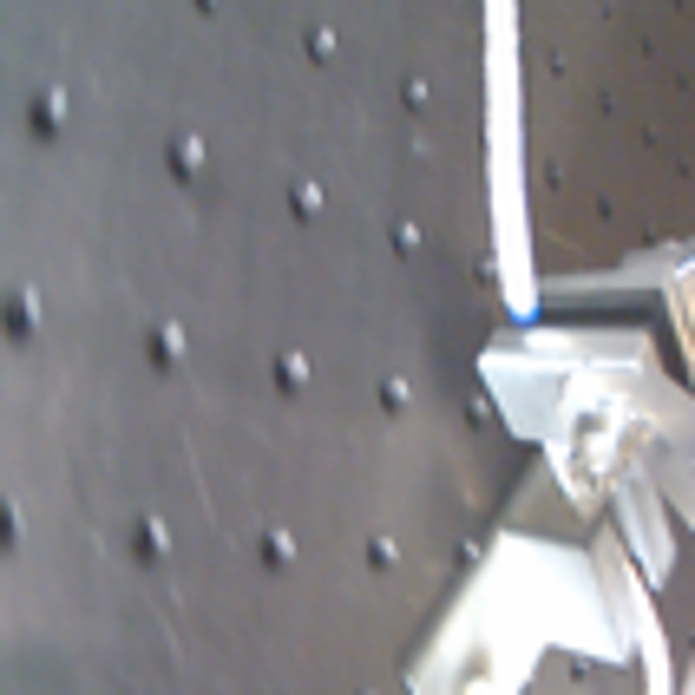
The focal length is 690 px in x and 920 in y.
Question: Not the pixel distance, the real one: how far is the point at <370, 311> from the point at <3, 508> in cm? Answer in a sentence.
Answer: It's about 7.5 cm.

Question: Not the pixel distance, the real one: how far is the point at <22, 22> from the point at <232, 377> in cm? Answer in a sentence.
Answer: It's about 5.8 cm.

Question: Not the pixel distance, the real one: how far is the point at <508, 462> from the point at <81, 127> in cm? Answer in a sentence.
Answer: It's about 11.0 cm.

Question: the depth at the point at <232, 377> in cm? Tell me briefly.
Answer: Looks like 12.0 cm.

